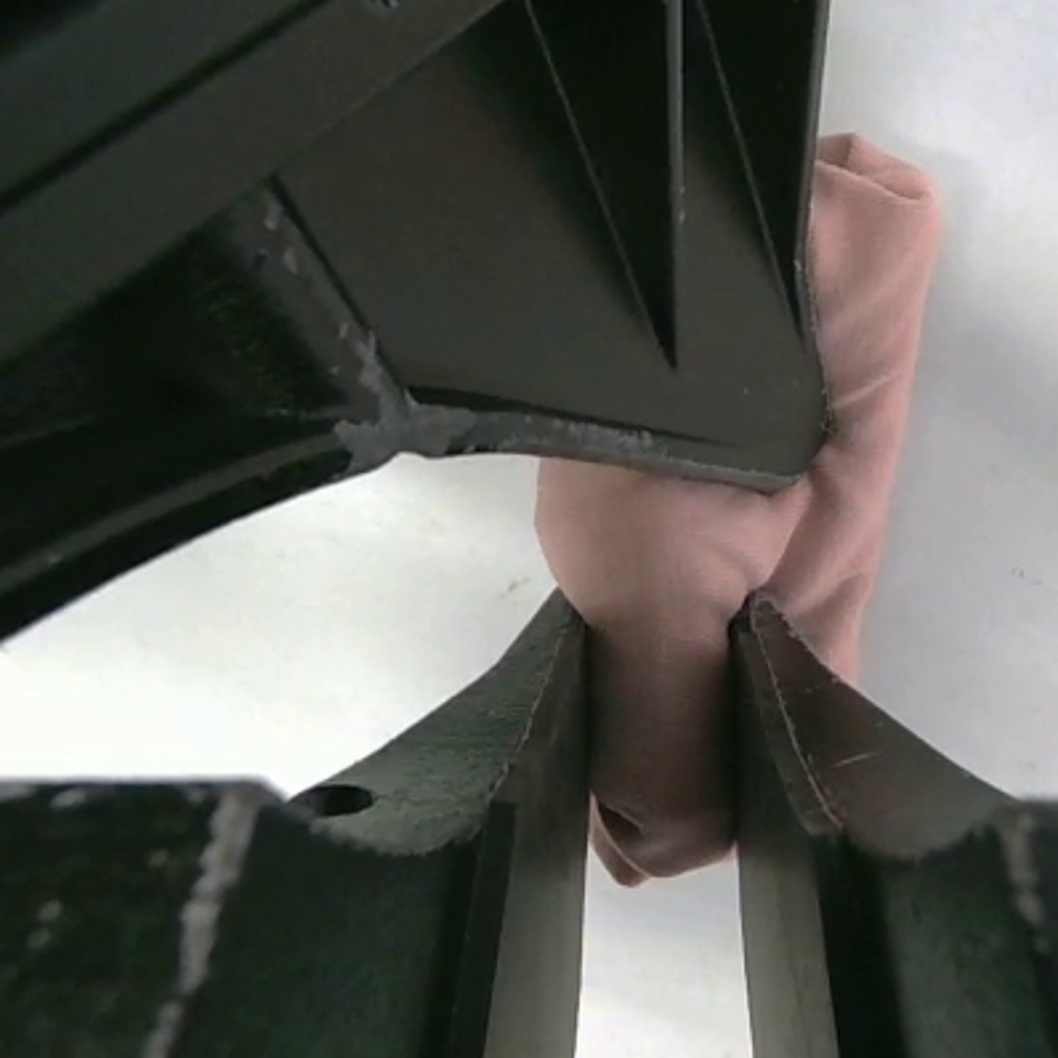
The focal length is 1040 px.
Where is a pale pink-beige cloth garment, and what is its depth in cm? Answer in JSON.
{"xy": [655, 556], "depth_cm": 12.2}
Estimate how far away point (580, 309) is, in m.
0.093
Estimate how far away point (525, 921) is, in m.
0.067
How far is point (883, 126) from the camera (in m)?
0.149
